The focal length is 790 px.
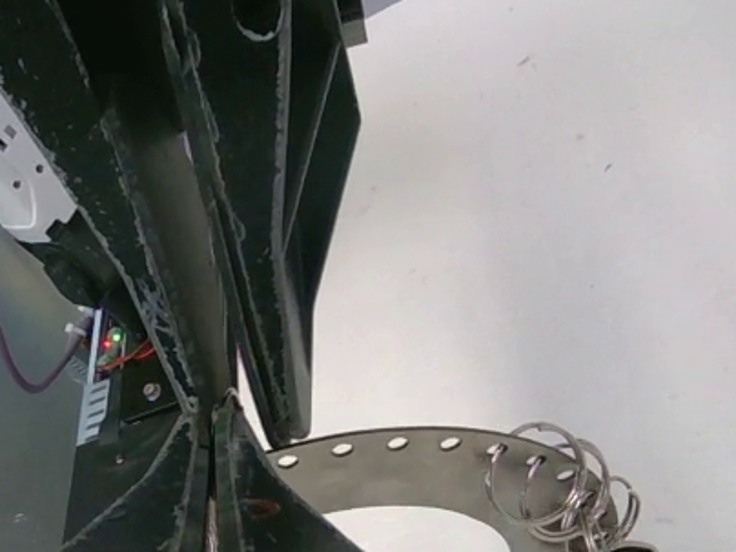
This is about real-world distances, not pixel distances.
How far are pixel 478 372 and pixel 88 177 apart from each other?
36.9 cm

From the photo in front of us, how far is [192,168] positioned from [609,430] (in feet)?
1.11

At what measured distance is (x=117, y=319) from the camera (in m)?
0.62

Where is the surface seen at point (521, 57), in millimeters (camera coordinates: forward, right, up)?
(627, 110, 161)

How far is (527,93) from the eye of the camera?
23.65 inches

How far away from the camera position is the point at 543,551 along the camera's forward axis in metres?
0.39

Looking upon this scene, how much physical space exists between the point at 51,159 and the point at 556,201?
0.43 meters

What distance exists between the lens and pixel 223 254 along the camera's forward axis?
0.14 m

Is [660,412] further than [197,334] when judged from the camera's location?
Yes

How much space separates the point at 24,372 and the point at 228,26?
629 mm

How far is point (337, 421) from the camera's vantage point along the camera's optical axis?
0.50m

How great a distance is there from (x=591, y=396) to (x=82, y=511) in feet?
1.17

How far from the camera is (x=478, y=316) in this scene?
50.2 cm

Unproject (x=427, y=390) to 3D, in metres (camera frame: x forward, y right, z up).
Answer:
(0.485, 0.034, -0.070)

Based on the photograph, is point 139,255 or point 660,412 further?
point 660,412

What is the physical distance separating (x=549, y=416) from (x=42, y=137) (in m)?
0.36

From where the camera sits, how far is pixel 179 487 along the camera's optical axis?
0.322 ft

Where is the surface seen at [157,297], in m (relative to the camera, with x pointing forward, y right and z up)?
(0.141, -0.039, -0.004)

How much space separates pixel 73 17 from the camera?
0.406 ft

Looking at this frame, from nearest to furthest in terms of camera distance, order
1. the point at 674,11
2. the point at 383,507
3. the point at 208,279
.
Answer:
the point at 208,279 < the point at 383,507 < the point at 674,11

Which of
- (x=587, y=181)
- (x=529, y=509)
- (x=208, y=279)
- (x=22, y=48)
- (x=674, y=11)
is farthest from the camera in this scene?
(x=674, y=11)

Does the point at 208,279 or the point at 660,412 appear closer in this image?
the point at 208,279

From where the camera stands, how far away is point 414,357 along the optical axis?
50.3 cm
